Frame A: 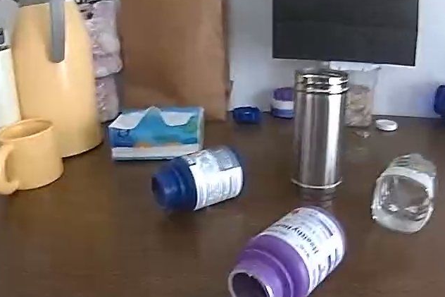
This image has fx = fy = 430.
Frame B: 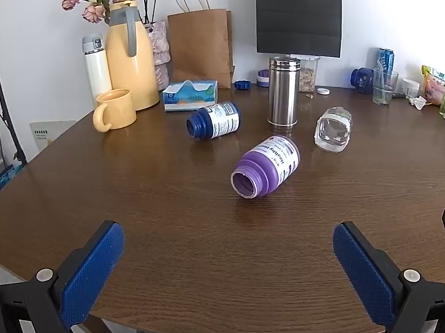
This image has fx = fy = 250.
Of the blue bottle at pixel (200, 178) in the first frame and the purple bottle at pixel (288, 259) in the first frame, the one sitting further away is the blue bottle.
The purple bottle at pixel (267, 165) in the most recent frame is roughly 0.06 meters across.
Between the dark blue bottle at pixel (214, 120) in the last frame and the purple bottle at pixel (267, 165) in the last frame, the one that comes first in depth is the purple bottle.
